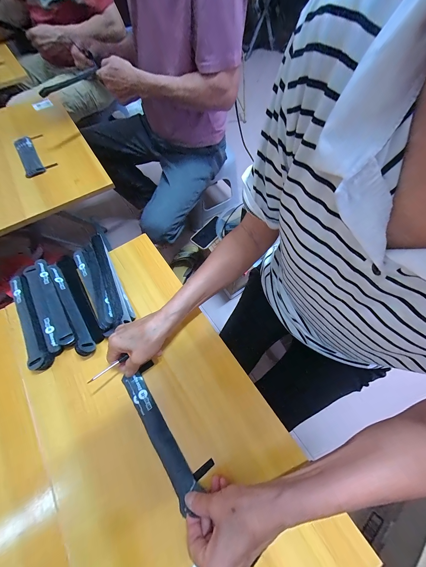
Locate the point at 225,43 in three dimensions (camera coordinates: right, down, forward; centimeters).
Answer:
(3.0, -58.0, 51.6)

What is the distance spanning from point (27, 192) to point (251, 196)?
0.991 metres

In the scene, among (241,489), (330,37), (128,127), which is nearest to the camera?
(330,37)

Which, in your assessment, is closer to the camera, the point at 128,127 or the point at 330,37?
the point at 330,37

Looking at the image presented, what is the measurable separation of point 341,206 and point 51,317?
455mm

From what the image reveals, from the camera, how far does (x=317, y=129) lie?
0.177 meters

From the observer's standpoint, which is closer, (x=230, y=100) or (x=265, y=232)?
(x=265, y=232)

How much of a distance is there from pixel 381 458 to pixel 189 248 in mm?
920

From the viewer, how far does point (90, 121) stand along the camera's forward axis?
46.71 inches

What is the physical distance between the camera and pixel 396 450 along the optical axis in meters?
0.223

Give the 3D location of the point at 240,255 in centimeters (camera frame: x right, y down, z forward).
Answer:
(4.5, -4.7, 34.9)

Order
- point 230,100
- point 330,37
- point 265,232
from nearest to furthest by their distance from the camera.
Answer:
point 330,37
point 265,232
point 230,100

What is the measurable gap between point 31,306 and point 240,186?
96.4cm

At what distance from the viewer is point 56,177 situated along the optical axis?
32.02 inches

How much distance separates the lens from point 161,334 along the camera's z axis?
29.9 centimetres

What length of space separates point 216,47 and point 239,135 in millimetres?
374

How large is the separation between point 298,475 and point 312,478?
0.016m

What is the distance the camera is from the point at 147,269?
1.419ft

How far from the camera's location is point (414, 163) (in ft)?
0.458

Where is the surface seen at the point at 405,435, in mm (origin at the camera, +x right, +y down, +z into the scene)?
(207, 164, 229)

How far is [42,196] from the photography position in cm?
88.6

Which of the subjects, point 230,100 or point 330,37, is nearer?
point 330,37

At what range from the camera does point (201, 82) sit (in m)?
0.563
